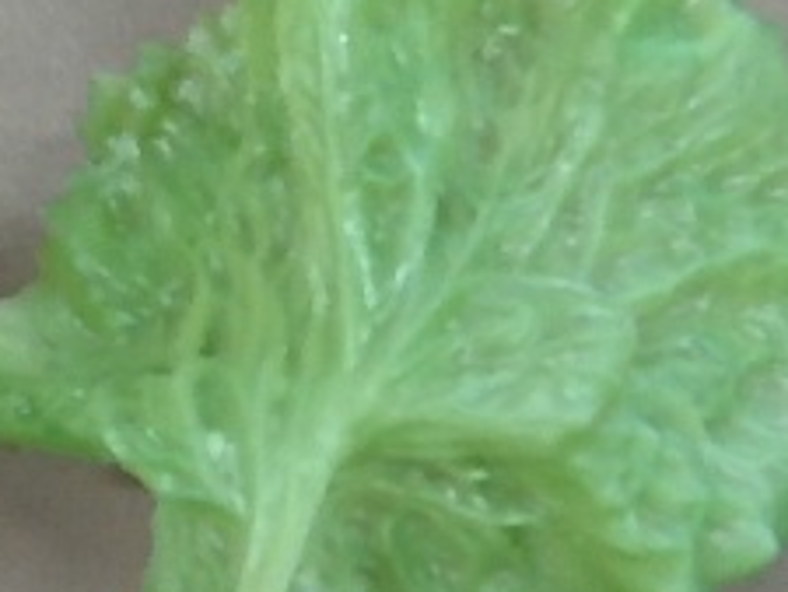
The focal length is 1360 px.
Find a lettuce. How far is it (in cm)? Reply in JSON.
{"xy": [439, 285], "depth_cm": 15.4}
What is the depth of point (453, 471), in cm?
15.7
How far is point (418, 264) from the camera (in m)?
0.154
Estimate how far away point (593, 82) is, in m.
0.165
